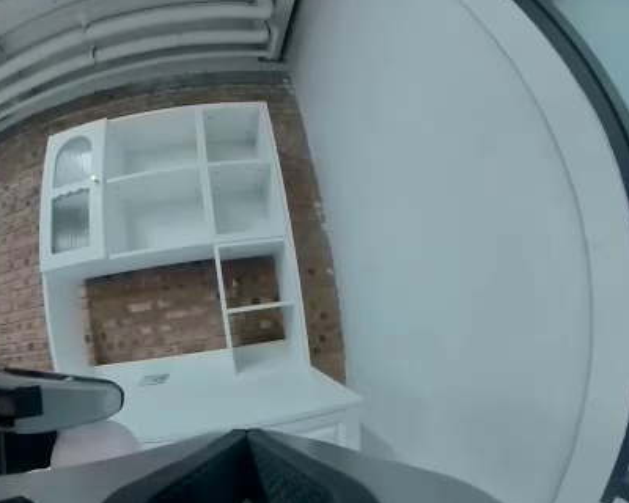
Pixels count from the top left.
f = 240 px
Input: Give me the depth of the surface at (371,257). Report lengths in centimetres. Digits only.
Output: 98.8
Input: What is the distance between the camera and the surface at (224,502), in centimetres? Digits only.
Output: 5.4
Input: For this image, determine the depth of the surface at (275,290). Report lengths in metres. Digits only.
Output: 1.152
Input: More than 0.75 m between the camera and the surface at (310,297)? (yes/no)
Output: Yes
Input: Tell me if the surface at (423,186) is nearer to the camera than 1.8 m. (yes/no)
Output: Yes
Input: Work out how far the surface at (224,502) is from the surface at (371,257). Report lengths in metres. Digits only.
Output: 0.973
